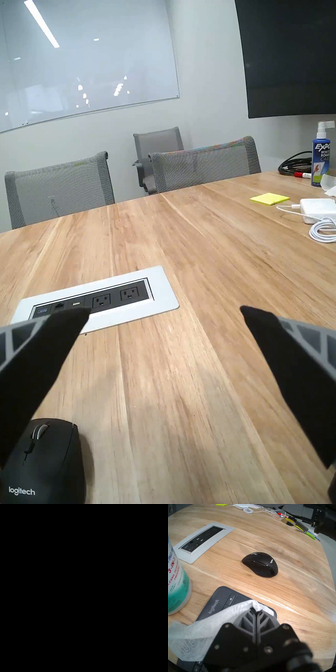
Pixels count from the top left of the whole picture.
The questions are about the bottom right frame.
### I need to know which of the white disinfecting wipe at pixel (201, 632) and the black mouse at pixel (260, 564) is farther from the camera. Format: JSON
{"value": "black mouse"}

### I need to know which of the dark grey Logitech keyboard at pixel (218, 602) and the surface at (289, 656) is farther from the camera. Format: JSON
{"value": "dark grey Logitech keyboard at pixel (218, 602)"}

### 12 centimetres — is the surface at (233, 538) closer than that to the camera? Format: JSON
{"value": false}

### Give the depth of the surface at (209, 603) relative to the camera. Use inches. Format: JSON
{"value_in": 5.8}

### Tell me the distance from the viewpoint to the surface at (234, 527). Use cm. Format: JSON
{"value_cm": 33.8}

